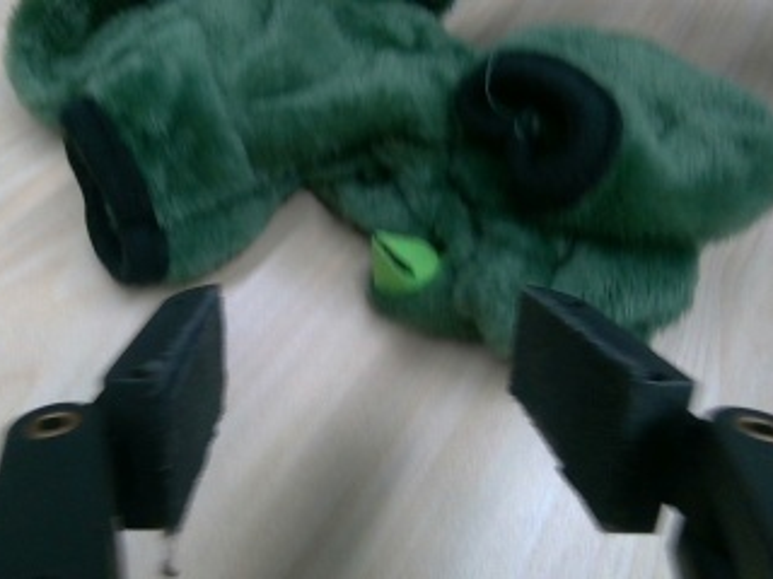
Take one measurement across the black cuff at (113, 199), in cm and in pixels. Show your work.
Real size ≈ 5.0 cm
Edge pixels: (76, 101), (146, 284)
Size in pixels = √((146 − 76)² + (284 − 101)²) = 196 px
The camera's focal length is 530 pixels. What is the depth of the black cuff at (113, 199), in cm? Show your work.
Distance from the camera = focal length × real size ÷ size in pixels = 530 × 5.0 ÷ 196 = 13.5 cm
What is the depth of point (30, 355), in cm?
14.2
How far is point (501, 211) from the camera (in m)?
0.14
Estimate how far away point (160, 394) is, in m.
0.07
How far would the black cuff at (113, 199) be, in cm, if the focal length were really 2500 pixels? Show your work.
Distance from the camera = focal length × real size ÷ size in pixels = 2500 × 5.0 ÷ 196 = 63.8 cm
